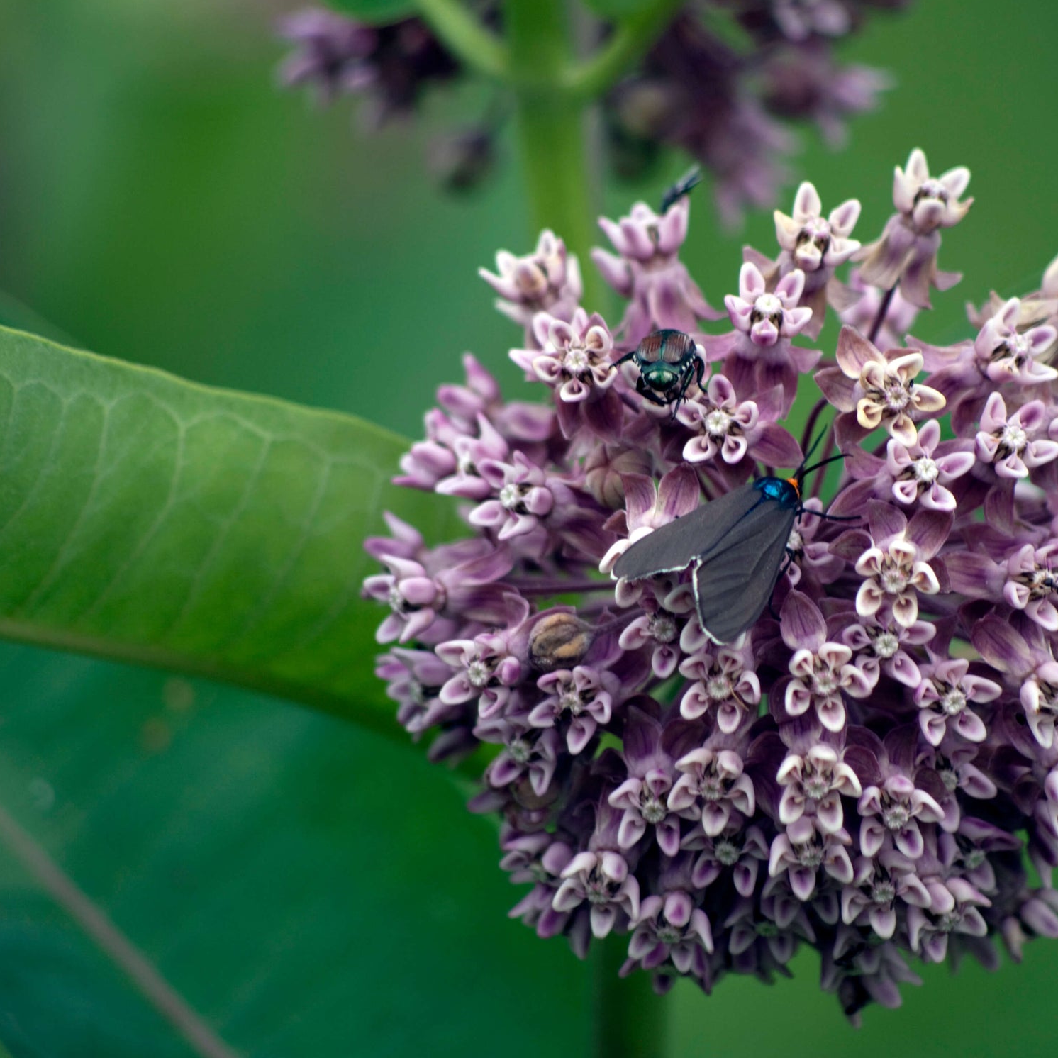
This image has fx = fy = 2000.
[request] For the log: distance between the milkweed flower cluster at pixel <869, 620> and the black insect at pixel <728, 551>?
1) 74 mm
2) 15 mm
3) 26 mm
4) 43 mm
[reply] 2
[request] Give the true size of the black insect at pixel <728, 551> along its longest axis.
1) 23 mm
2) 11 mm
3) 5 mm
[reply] 1
